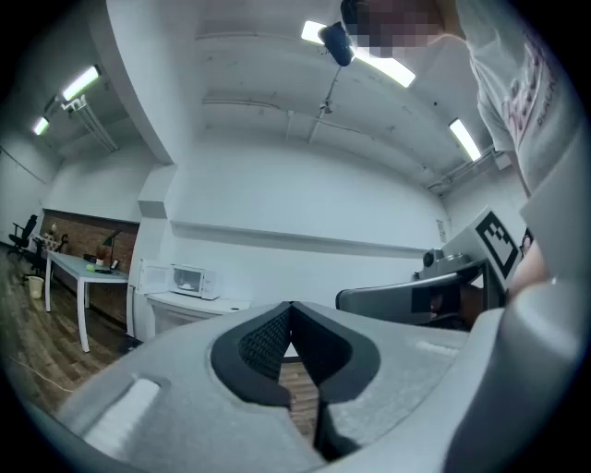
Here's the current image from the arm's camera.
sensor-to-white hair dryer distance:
Not in this picture.
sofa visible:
0.
pixel of the microwave:
(x=189, y=279)
